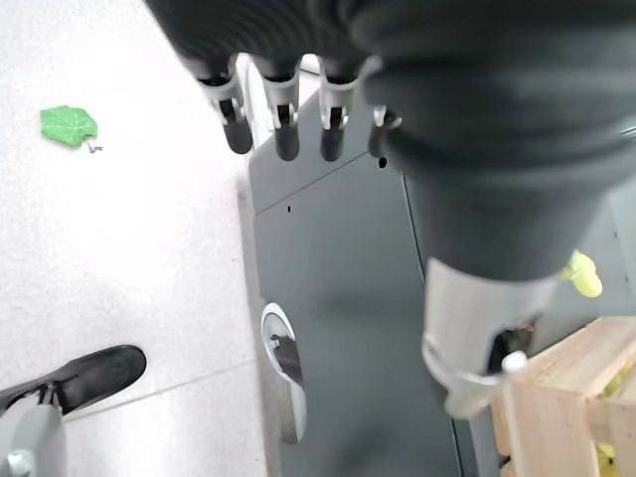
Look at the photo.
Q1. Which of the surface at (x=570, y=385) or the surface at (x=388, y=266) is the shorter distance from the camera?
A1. the surface at (x=570, y=385)

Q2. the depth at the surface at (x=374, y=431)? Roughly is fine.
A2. 34 cm

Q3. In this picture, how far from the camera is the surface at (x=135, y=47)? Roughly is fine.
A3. 59 cm

